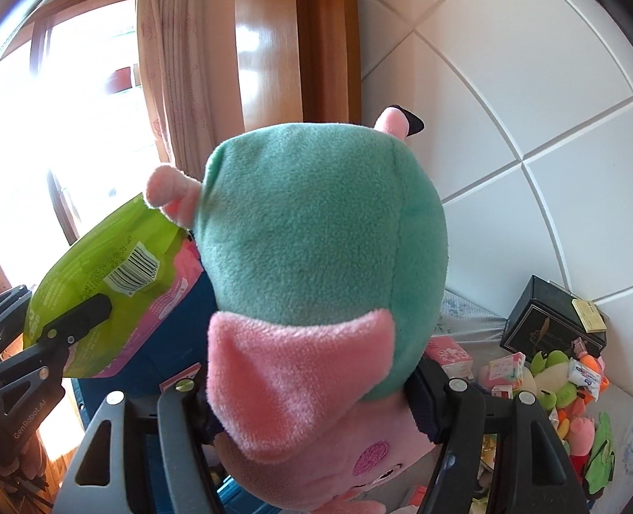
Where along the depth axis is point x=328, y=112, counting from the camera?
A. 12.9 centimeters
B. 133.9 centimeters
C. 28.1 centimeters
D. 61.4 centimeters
D.
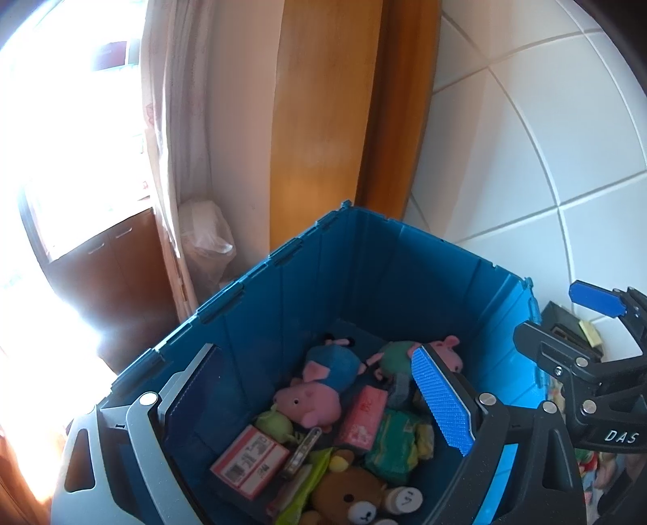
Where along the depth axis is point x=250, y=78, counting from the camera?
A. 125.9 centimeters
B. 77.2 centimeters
B.
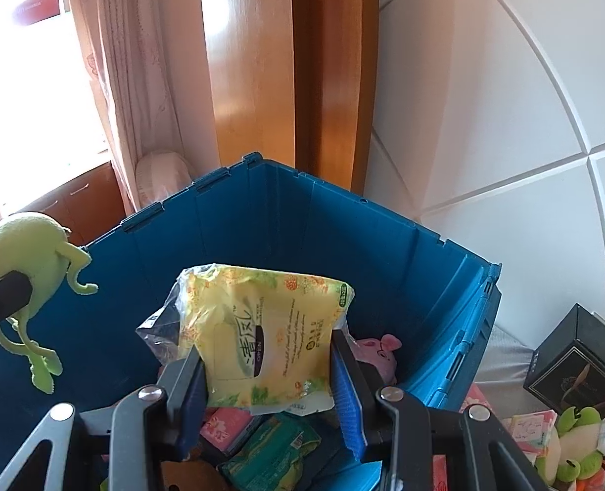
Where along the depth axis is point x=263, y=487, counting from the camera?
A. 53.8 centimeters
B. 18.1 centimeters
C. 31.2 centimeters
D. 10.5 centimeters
C.
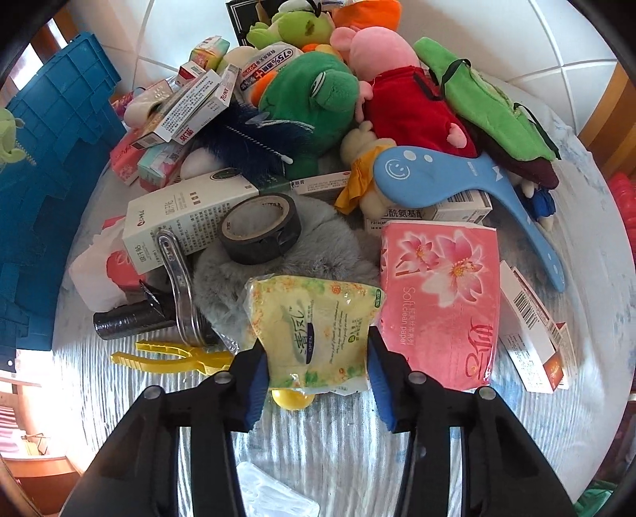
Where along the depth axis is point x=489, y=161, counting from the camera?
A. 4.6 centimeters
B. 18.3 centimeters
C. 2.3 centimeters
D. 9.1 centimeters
B.
